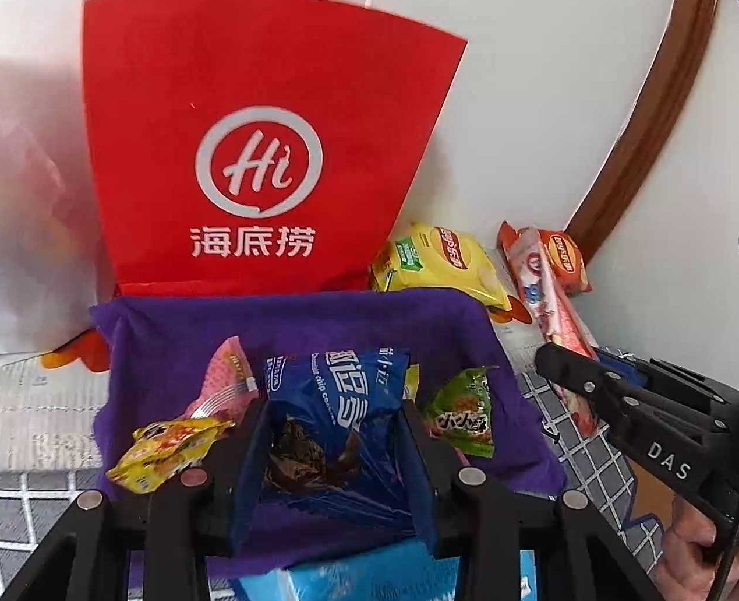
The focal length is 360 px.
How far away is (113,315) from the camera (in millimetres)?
229

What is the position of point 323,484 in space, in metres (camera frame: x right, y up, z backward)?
(-0.013, -0.056, -0.098)

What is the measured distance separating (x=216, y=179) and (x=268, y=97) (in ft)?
0.215

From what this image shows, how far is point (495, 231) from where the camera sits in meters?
0.531

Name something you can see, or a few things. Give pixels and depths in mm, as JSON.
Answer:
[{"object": "purple cloth", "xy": [279, 322], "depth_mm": 307}, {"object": "green packet", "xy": [460, 415], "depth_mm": 270}, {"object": "red Hi paper bag", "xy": [256, 147], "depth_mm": 204}, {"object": "pink packet", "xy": [221, 386], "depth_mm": 203}, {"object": "blue chocolate-chip cookie packet", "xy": [338, 409], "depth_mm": 103}, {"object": "yellow packet", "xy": [169, 447], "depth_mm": 146}]

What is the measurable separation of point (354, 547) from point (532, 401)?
0.248 meters

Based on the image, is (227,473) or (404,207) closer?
(227,473)

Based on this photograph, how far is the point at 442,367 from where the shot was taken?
1.099 ft

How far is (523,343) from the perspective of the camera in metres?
0.412

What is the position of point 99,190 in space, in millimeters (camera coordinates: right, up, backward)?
(-173, 75, -176)

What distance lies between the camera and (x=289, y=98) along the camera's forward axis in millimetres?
186

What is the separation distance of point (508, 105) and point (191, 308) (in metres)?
0.409

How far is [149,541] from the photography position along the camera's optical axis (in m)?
0.044

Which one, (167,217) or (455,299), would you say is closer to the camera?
(167,217)

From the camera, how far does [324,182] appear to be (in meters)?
0.242

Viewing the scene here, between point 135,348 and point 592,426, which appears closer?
point 592,426

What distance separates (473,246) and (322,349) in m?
0.248

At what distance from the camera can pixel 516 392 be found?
0.969 ft
